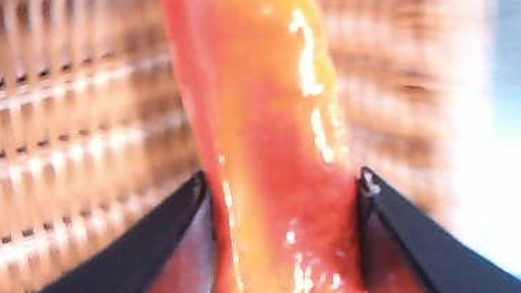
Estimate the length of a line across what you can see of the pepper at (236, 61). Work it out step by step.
Real size ≈ 3.1 cm
Opposite edges: (175, 72), (326, 45)
Apparent size = √((326 − 175)² + (72 − 45)²) = 153 px
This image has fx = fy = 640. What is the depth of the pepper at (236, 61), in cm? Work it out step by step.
Distance from the camera = focal length × real size ÷ apparent size = 640 × 3.1 ÷ 153 = 13.0 cm
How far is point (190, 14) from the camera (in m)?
0.12
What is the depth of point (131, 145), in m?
0.20
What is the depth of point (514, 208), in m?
0.33
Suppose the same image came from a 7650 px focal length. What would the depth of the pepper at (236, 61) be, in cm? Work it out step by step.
Distance from the camera = focal length × real size ÷ apparent size = 7650 × 3.1 ÷ 153 = 155.0 cm
